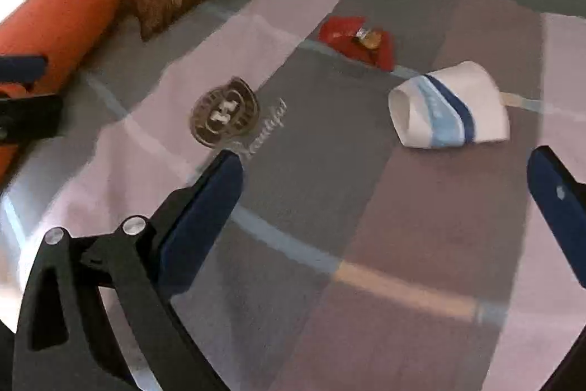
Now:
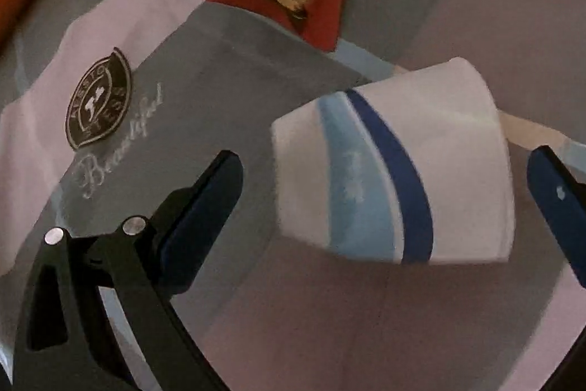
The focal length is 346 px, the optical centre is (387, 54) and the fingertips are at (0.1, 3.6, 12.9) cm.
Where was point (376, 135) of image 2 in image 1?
[441, 91]
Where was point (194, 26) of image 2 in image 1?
[292, 65]
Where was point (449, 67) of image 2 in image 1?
[463, 65]
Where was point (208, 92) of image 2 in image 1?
[322, 98]
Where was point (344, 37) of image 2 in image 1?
[397, 63]
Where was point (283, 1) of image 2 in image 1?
[366, 44]
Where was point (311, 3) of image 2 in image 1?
[379, 46]
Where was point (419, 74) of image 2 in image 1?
[447, 70]
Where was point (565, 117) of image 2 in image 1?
[521, 89]
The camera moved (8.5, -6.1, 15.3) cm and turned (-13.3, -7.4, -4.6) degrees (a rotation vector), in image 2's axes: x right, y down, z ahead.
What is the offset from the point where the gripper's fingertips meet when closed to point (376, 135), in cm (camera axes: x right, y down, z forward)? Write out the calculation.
Match in image 1: (441, 91)
Lens distortion: small
Without the rotation = (441, 91) rotated by (13.3, 7.4, 4.6) degrees = (488, 16)
Disparity in y = 16 - 135 = -119 px
Pixels from centre = 16 - 54 = -38 px
Depth = (focal length * move down - pixels from centre * move ahead) / disparity = (346 * (-6.1) - (-38) * 15.3) / (-119) = (-2110.6 - (-581.4)) / (-119) = -1529.2 / (-119) = 12.9 cm
Right of the camera = (x - centre x) * depth / focal length = (376 - 387) * 12.9 / 346 = -0.4 cm
Down from the camera = (y - centre y) * depth / focal length = (135 - 54) * 12.9 / 346 = 3.0 cm
Offset = (right, down, depth) - fingertips = (-0.4, 3.0, 12.9) - (0.1, 3.6, 12.9) = (-0.5, -0.6, 0.0) cm
Is that point where the fingertips would close? yes
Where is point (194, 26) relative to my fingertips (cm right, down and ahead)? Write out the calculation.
Match in image 1: (292, 65)
Lens distortion: too large to triangulate
Estimated depth ~ 21.7 cm
Right of the camera ~ -13.7 cm
Down from the camera ~ -2.0 cm
Offset = (right, down, depth) - fingertips = (-13.7, -2.0, 21.7) - (0.1, 3.6, 12.9) = (-13.8, -5.6, 8.8) cm
Is that point where the fingertips would close? no
